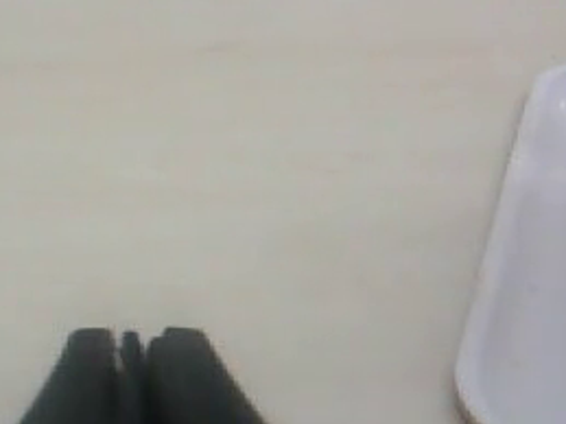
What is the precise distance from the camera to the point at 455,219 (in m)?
0.504

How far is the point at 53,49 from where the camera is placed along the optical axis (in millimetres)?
635

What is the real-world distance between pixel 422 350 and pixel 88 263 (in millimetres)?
151

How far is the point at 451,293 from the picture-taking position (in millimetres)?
464

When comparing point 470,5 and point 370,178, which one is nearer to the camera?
point 370,178

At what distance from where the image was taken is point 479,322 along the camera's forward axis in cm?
44.1

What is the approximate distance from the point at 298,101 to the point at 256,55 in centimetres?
5.8

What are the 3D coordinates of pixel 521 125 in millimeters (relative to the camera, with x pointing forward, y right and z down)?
(557, 118, -44)

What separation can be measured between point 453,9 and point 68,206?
289 millimetres

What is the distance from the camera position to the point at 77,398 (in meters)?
0.098

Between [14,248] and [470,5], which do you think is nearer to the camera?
[14,248]

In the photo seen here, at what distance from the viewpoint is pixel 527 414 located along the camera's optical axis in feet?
1.339

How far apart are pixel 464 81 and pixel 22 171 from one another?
24.5 cm

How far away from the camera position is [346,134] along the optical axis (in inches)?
22.07

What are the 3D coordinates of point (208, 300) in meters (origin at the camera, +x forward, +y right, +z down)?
(0.459, -0.032, 0.038)

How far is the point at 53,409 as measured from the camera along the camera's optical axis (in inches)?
3.72

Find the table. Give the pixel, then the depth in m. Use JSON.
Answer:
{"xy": [114, 86], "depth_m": 0.600}

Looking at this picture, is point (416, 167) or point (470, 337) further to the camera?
point (416, 167)
